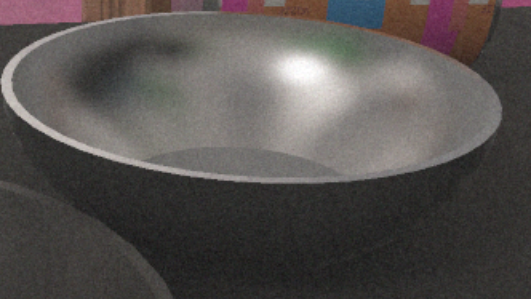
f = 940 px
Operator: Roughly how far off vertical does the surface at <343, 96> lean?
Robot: 36 deg
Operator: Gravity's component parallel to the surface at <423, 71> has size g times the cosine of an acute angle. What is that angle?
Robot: 13 deg
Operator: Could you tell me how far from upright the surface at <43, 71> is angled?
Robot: 16 deg
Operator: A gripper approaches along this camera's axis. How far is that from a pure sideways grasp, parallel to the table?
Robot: 23 deg
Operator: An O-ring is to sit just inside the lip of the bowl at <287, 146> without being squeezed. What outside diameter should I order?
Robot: 0.122 metres
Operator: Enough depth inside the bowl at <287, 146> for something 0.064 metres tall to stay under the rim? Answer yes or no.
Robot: No
